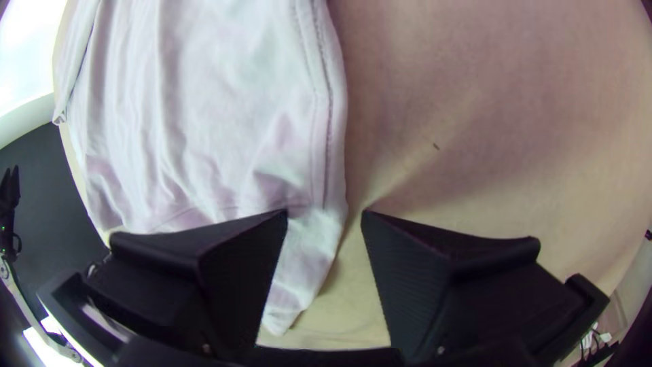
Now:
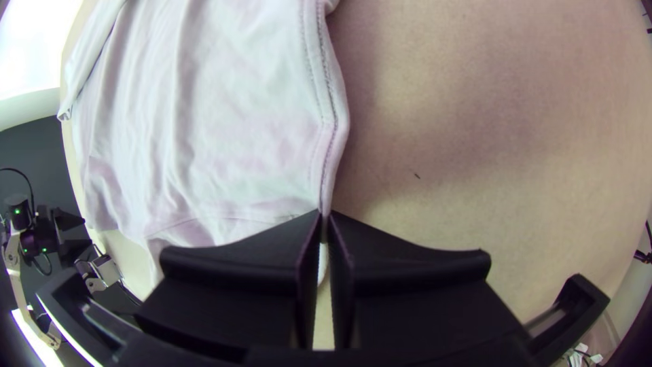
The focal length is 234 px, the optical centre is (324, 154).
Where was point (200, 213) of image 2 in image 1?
[198, 202]
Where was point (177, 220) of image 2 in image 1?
[176, 211]
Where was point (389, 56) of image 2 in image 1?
[396, 11]
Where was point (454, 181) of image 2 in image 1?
[476, 152]
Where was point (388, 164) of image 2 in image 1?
[403, 134]
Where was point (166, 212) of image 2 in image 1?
[163, 204]
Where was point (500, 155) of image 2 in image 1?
[524, 122]
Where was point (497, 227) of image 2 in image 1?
[520, 201]
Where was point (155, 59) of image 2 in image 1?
[138, 45]
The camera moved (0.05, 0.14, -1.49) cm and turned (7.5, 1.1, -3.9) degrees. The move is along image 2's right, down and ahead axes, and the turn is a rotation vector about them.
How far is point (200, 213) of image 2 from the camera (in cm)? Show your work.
Match in image 1: (198, 202)
Lens distortion: too large to triangulate
Depth by eye ≈ 15.0 cm
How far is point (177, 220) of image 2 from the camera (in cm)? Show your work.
Match in image 1: (176, 211)
Lens distortion: too large to triangulate
Depth by eye ≈ 16.0 cm
